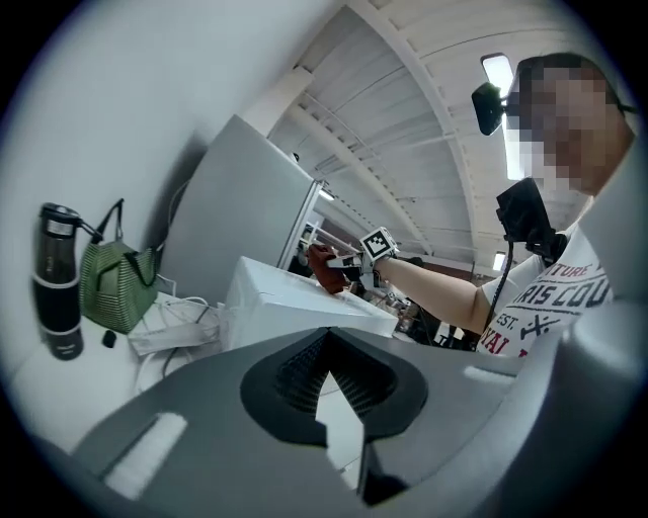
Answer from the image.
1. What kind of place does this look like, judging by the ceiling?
It looks like a large indoor space with a high white ceiling, exposed beams and bright lights.
2. Checking: how far is the spot at pixel 429,221 from my camera right now? Round it.
3.0 m
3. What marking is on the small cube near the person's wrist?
It has a black and white square pattern, like a coded marker.
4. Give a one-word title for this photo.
Workspace
5. what is distance of the cloth at pixel 327,268 to the camera
Round it.
0.4 m
6. I'm trying to figure out if the spot at pixel 458,269 or the point at pixel 295,303 is closer to the camera. Which?
the point at pixel 295,303
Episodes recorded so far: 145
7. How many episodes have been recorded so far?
145 episodes have been recorded so far.
